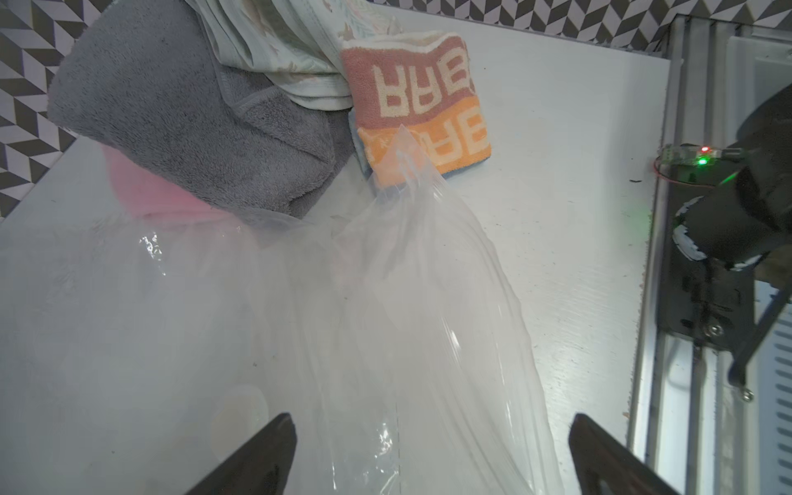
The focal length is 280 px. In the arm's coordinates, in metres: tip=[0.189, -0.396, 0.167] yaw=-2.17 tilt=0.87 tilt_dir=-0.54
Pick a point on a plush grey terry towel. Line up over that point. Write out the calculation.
Plush grey terry towel: pixel (170, 107)
Going straight down, the gripper lands at: (421, 391)
Gap right in the image ≈ -0.203 m
Gap up in the image ≈ 0.208 m
Image right, in the arm's axes = (cos(yaw), sin(yaw)) = (cos(-2.17), sin(-2.17)) = (-0.564, -0.826)
Image up, in the arm's axes = (-sin(yaw), cos(yaw)) = (0.826, -0.564)
Move = gap right * image right + gap up * image up = -0.203 * (-0.564, -0.826) + 0.208 * (0.826, -0.564) = (0.286, 0.050) m
Goal = tip + move = (0.189, -0.396) + (0.286, 0.050) = (0.475, -0.346) m
Distance to move = sqrt(0.286^2 + 0.050^2) = 0.290 m
Lined up before the move (within 0.02 m)? 0.290 >= 0.02, so no
